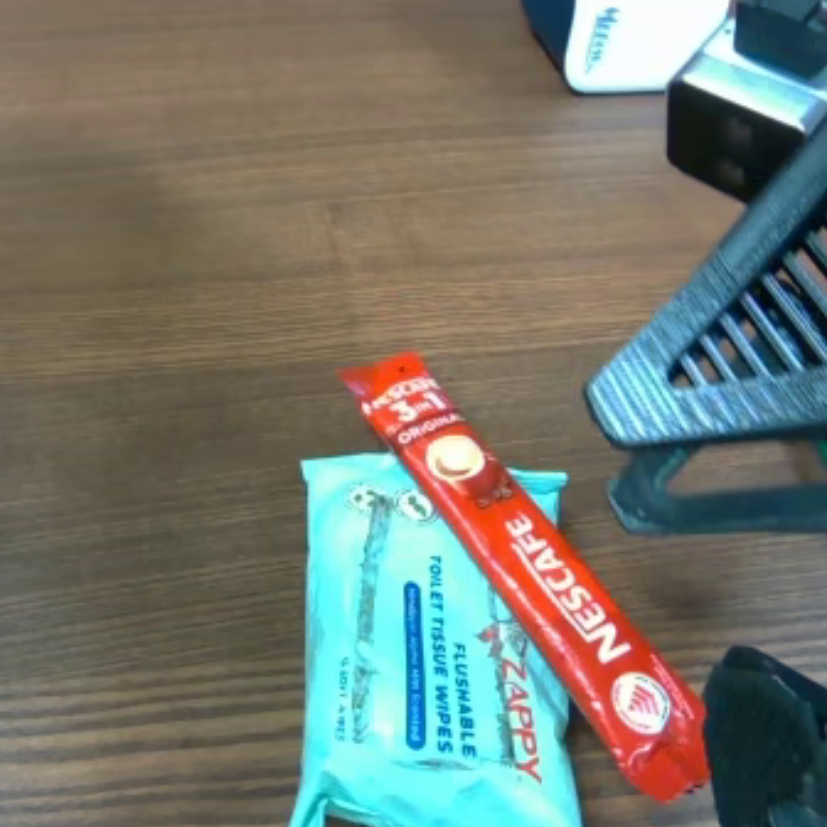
Input: Determine, in the wrist camera frame, whether the TCP must shift up or down to point straight at the mint wipes packet at <434, 759>.
Output: down
Input: Self-check: in my camera frame, up or down to aim at the red stick packet at <643, 707>?
Output: down
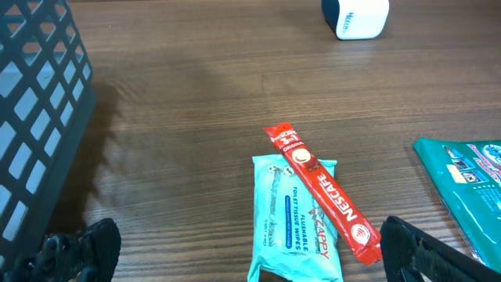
Input: Determine, in the wrist camera frame, whether the TCP must shift up or down to point straight at the mint wipes packet at <294, 251>.
Output: down
Input: Self-check: in my camera frame, up or down to aim at the red stick packet at <361, 235>?
Output: down
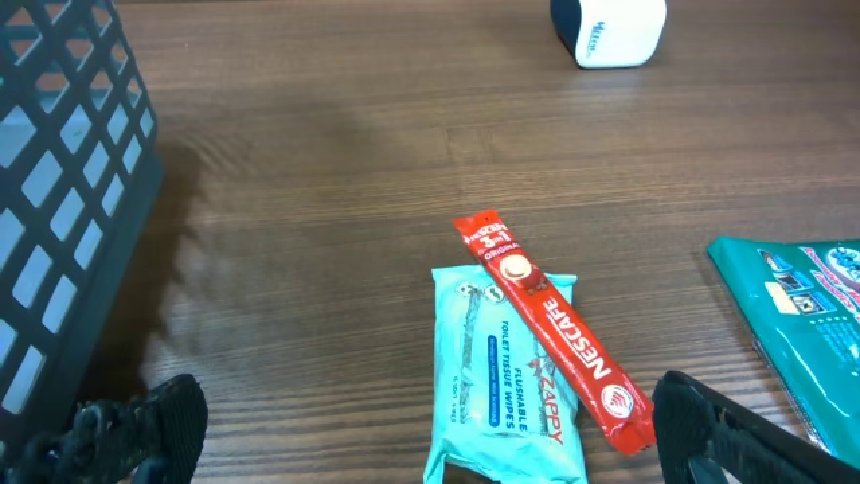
Input: Determine, in the wrist camera frame, whether the TCP must shift up or down to point straight at the mint wipes packet at <505, 436>.
Output: down
Input: Self-check: in my camera frame, up or down to aim at the red stick packet at <620, 405>?
Output: down
